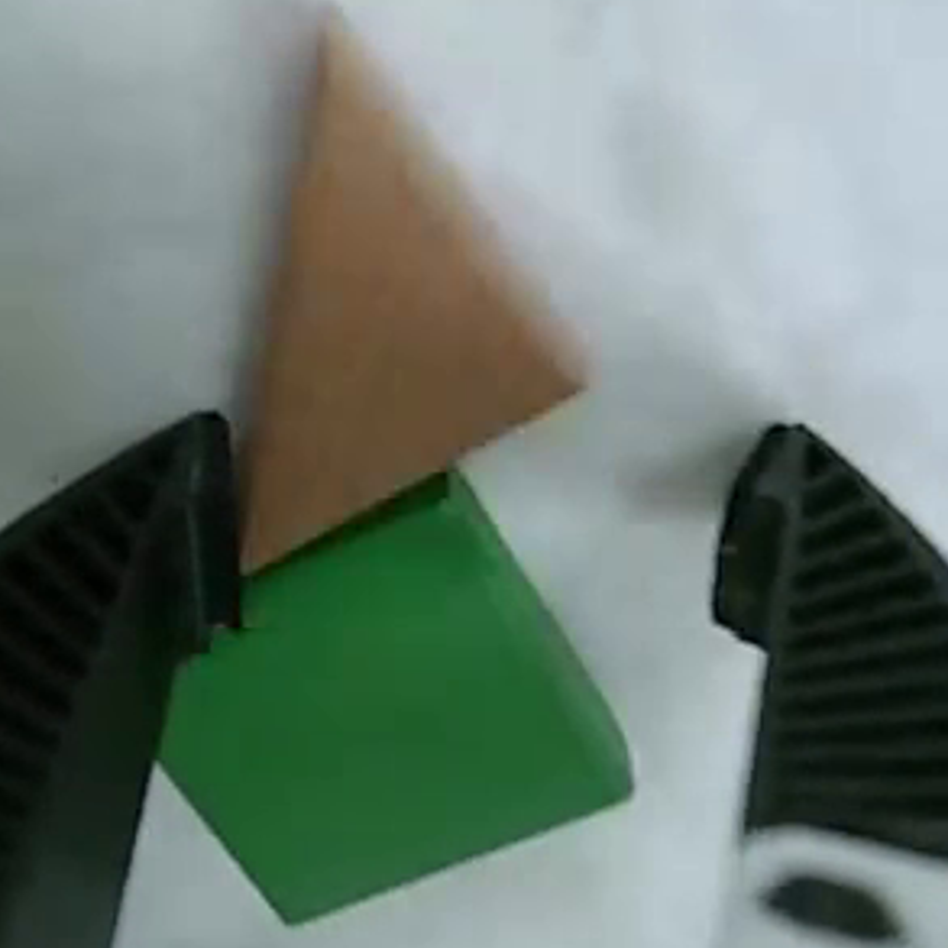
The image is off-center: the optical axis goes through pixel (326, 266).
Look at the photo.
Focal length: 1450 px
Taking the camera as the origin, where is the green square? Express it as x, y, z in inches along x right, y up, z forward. (0.2, -1.4, 4.9)
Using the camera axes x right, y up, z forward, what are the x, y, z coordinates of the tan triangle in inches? (0.2, -0.1, 4.4)
